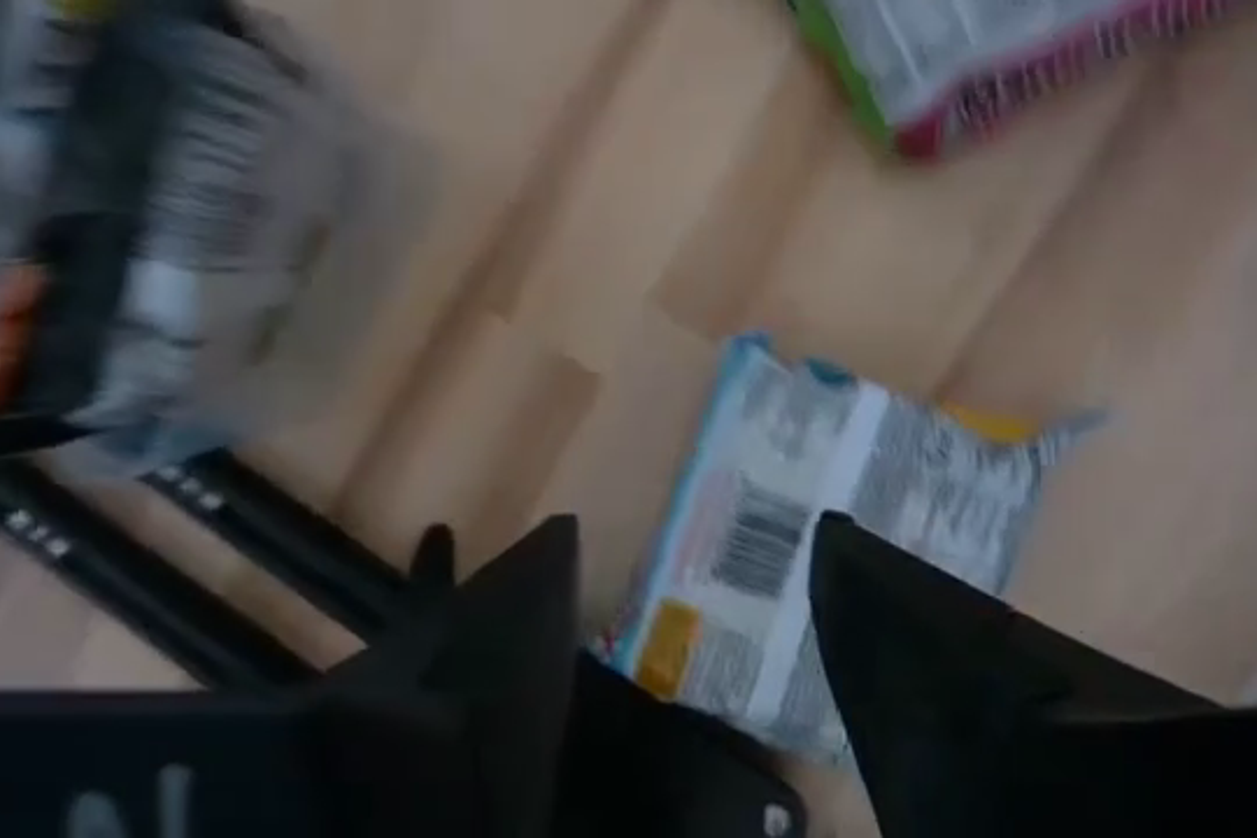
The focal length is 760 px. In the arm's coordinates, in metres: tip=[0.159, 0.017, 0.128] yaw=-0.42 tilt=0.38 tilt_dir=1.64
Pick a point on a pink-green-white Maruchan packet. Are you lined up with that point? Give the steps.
Pink-green-white Maruchan packet: pixel (946, 61)
Where the gripper would land: (746, 486)
Offset right in the picture ≈ 0.053 m
Offset up in the picture ≈ 0.112 m
Picture right, in the arm's axes = (cos(yaw), sin(yaw)) = (cos(-0.42), sin(-0.42)) = (0.913, -0.408)
Picture up, in the arm's axes = (-sin(yaw), cos(yaw)) = (0.408, 0.913)
Move = offset right · picture right + offset up · picture up = 0.053 · (0.913, -0.408) + 0.112 · (0.408, 0.913) = (0.094, 0.081) m
Target = tip + move = (0.159, 0.017) + (0.094, 0.081) = (0.253, 0.098) m
Distance to move = √(0.094² + 0.081²) = 0.124 m
Lined up (within 0.02 m)? 0.124 ≥ 0.02, so no
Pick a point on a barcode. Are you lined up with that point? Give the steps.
Barcode: pixel (769, 520)
Where the gripper would land: (746, 486)
Offset right in the picture ≈ 0.007 m
Offset up in the picture ≈ -0.010 m
Picture right, in the arm's axes = (cos(yaw), sin(yaw)) = (cos(-0.42), sin(-0.42)) = (0.913, -0.408)
Picture up, in the arm's axes = (-sin(yaw), cos(yaw)) = (0.408, 0.913)
Move = offset right · picture right + offset up · picture up = 0.007 · (0.913, -0.408) + (-0.010) · (0.408, 0.913) = (0.002, -0.012) m
Target = tip + move = (0.159, 0.017) + (0.002, -0.012) = (0.161, 0.005) m
Distance to move = √(0.002² + (-0.012)²) = 0.012 m
Lined up (within 0.02 m)? 0.012 < 0.02, so yes
